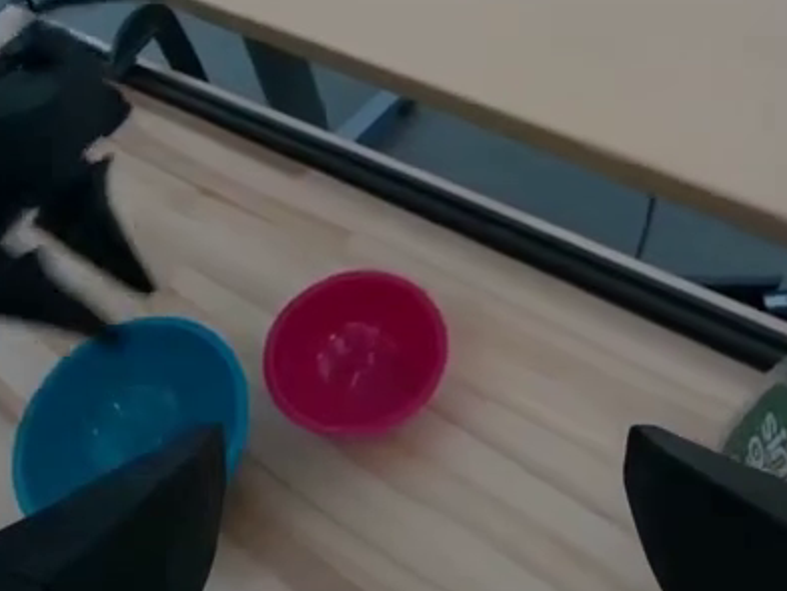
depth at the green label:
284 mm.
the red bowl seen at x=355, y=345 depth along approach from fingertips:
317 mm.
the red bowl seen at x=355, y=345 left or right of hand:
Left.
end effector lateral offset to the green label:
Right 173 mm.
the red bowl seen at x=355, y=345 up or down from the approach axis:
Down.
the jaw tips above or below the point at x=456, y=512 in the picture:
Above.
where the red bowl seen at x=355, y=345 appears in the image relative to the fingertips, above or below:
Above.
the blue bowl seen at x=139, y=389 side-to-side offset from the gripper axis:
Left 168 mm.
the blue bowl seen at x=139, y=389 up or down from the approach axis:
Down.
